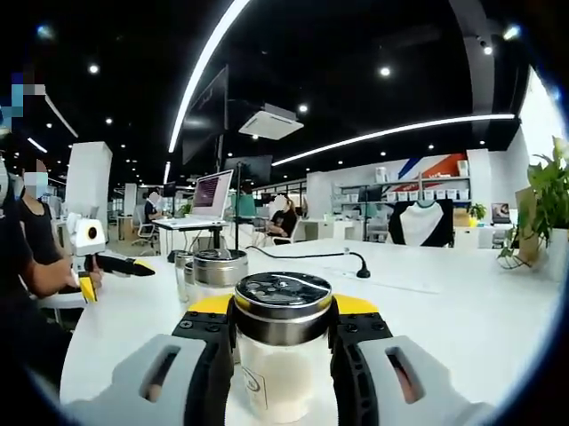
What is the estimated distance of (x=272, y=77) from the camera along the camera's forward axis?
7.636ft

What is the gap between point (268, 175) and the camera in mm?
2030

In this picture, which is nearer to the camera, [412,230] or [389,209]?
[412,230]

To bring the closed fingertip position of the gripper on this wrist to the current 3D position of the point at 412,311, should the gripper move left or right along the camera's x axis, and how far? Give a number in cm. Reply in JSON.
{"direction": "right", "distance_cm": 20.1}

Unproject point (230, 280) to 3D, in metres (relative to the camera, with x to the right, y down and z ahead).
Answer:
(-0.044, 0.056, 0.147)

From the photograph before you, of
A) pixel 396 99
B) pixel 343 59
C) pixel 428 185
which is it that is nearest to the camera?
pixel 343 59

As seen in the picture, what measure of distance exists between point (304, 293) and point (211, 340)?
0.167ft

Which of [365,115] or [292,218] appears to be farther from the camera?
[365,115]

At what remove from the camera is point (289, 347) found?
0.077 metres

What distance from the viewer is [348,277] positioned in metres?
0.437

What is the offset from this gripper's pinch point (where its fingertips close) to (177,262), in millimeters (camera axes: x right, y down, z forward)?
(-189, 27, 145)

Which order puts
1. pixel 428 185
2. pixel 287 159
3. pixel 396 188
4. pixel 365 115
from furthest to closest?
pixel 287 159
pixel 396 188
pixel 428 185
pixel 365 115

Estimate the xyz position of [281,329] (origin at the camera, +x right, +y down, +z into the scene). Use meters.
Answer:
(-0.001, 0.054, 0.076)

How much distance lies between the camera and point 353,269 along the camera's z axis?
0.501m

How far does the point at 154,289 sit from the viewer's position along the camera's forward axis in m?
0.298

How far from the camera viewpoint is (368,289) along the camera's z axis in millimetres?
346

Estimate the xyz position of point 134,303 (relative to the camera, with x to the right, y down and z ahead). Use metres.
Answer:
(-0.261, 0.159, 0.225)

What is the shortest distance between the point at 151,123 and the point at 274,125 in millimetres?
2796

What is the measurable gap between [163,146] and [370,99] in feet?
16.807

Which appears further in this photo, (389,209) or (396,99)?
(389,209)

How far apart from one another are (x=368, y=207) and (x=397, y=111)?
2.077 m

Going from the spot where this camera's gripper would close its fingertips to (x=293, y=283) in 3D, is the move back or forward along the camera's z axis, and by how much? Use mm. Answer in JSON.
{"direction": "back", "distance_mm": 27}

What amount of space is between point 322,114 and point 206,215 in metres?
3.388

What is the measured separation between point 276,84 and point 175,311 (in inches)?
124.74

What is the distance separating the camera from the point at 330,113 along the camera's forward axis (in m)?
3.260

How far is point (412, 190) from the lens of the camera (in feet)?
12.883

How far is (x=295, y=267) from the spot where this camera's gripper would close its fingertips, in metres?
0.430
